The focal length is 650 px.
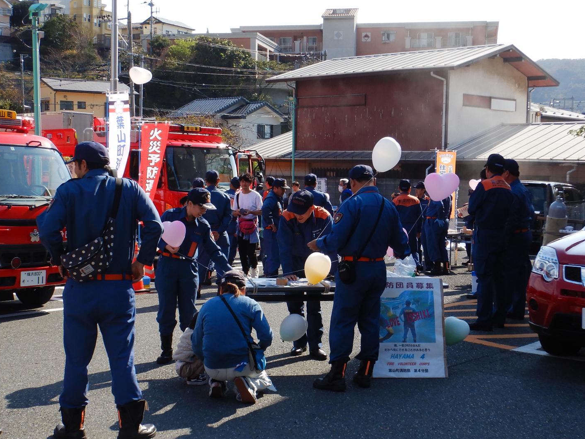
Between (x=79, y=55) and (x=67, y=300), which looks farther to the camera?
(x=79, y=55)

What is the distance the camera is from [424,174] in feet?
83.7

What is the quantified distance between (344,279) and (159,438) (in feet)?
6.25

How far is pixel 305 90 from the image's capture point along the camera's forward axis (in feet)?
96.8

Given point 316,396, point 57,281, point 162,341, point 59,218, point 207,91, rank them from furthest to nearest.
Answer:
point 207,91, point 57,281, point 162,341, point 316,396, point 59,218

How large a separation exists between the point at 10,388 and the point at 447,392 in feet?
12.1

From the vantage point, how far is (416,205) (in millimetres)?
12215

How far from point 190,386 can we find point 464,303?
5.33m

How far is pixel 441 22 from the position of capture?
5273 centimetres

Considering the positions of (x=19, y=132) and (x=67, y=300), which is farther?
(x=19, y=132)

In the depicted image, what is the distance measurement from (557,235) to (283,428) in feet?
25.2

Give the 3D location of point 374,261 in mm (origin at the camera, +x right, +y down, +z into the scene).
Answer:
(681, 351, 5438)

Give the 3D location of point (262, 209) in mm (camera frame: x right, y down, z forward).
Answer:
(-485, -165, 10545)

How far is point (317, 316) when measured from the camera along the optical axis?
668 cm

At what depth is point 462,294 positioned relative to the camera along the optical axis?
10713 mm

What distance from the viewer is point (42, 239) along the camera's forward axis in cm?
416

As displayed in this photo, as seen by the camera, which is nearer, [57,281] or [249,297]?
[249,297]

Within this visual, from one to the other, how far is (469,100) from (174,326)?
21.9m

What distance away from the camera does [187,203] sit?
6781 mm

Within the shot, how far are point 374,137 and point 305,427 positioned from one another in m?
23.4

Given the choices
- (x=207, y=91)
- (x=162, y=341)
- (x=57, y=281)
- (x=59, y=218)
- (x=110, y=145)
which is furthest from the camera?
(x=207, y=91)

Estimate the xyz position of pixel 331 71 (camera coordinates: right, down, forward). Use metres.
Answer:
(1.70, -6.40, 28.35)

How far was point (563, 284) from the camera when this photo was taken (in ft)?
18.8
